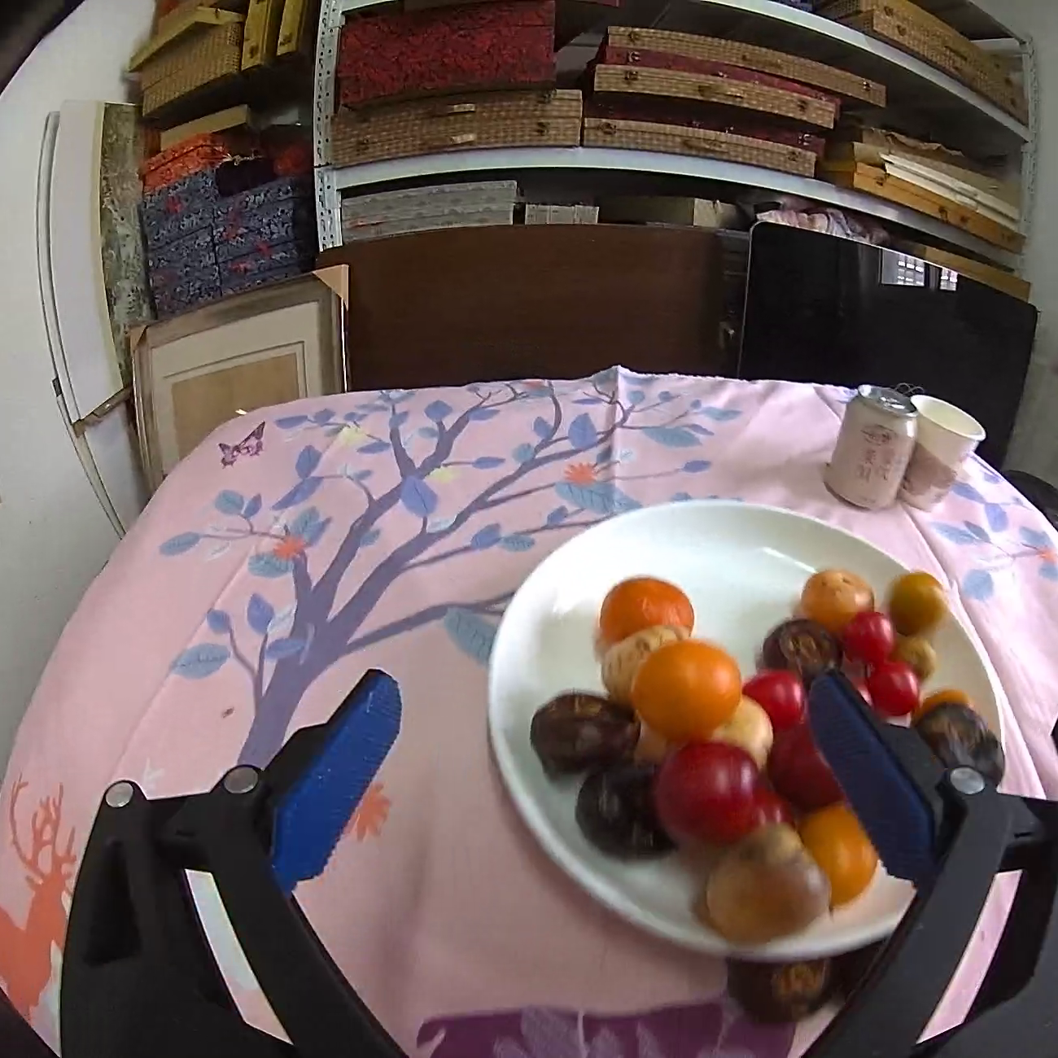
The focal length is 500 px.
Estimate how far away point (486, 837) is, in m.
0.175
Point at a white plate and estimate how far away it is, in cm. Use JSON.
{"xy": [743, 560], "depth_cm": 30.0}
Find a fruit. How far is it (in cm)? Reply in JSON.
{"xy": [684, 696], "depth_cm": 15.5}
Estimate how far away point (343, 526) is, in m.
0.322
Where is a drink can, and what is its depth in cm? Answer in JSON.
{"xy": [879, 427], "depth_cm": 33.4}
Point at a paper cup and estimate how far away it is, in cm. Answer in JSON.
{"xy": [946, 431], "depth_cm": 32.5}
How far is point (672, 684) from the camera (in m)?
0.157
